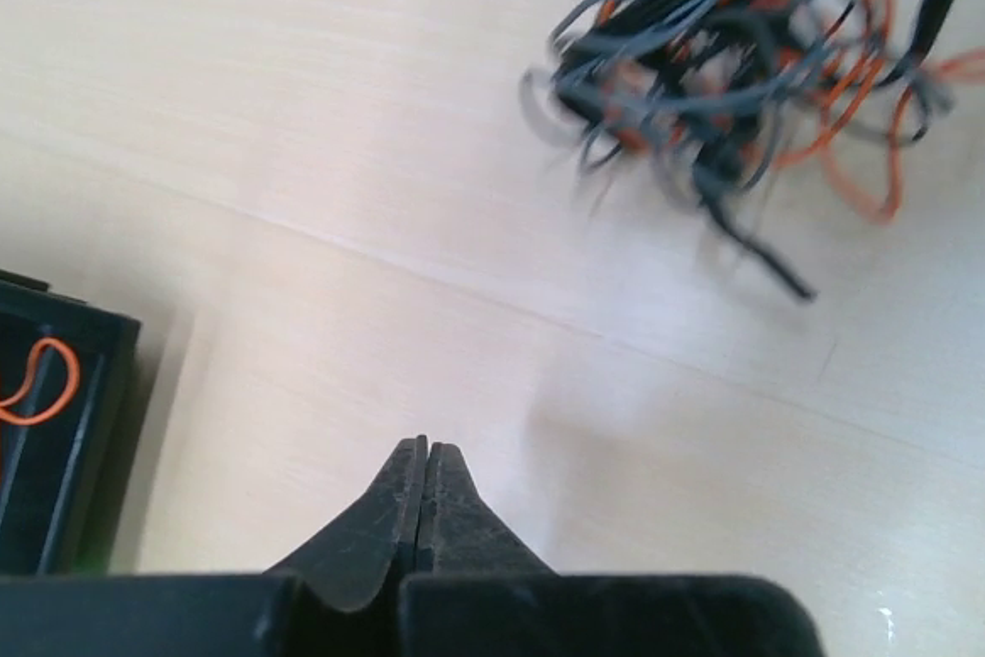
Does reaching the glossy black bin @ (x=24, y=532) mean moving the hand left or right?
left
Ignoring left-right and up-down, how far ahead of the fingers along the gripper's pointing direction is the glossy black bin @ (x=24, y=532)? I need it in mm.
20 mm
